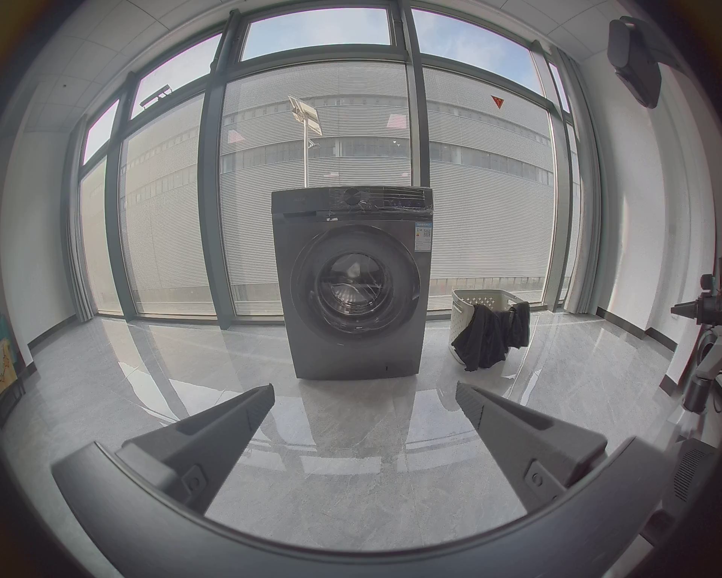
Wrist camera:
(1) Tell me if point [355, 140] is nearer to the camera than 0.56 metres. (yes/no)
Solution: no
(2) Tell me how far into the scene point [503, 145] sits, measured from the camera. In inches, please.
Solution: 43.1 inches
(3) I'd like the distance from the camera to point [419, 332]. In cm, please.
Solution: 79.5 centimetres
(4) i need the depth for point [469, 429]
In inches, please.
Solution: 22.3 inches
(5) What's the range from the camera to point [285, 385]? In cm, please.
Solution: 82.8 centimetres
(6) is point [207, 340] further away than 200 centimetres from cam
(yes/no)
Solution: no
